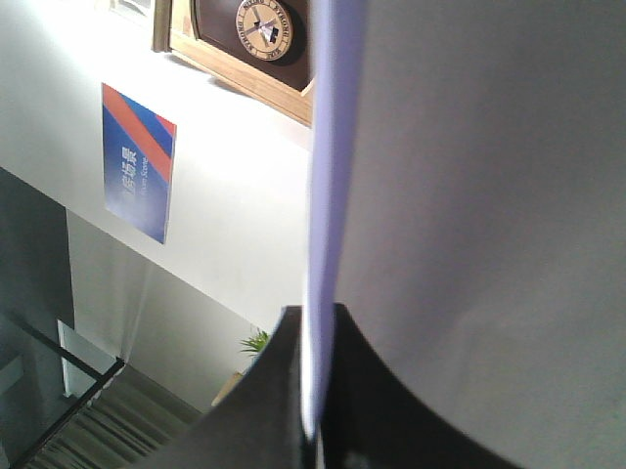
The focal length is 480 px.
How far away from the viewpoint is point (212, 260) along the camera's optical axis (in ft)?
5.884

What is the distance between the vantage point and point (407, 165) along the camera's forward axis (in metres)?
0.218

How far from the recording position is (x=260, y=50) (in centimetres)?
121.9

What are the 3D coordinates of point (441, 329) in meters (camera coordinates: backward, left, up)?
(-0.236, -0.062, -0.054)

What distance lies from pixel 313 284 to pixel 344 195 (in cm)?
10.4

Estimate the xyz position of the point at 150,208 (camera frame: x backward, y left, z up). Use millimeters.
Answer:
(-1783, 600, 38)

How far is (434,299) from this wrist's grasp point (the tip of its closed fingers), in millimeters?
125

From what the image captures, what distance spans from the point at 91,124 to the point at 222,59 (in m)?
0.655

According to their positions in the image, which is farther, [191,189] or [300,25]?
[191,189]

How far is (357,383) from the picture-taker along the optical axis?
8.2 cm

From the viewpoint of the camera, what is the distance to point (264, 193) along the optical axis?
1.496 meters

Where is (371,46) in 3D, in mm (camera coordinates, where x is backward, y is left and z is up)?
(-196, -23, 70)

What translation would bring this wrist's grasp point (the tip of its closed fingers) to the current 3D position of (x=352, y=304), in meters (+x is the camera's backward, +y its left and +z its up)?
(-0.118, -0.019, -0.012)

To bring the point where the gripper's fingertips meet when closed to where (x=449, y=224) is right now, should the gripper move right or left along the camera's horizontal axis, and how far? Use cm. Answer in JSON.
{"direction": "right", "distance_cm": 6.2}

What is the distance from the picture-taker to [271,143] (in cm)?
137.7

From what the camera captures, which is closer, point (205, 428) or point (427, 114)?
point (205, 428)

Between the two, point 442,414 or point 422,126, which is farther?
point 442,414

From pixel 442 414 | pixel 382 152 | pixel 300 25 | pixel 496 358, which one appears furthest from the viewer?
pixel 300 25

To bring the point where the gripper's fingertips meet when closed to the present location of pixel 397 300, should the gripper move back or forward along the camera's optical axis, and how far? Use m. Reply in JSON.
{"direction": "forward", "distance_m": 0.113}

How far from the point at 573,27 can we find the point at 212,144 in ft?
4.458

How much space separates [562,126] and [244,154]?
129.1 cm

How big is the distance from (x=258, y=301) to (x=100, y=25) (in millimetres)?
1042

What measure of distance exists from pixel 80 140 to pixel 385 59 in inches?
70.33

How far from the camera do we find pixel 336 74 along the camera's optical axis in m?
0.106

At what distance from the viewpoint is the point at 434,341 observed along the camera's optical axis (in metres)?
0.236

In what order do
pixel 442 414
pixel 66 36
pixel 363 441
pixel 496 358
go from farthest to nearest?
1. pixel 66 36
2. pixel 442 414
3. pixel 496 358
4. pixel 363 441

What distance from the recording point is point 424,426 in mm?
70
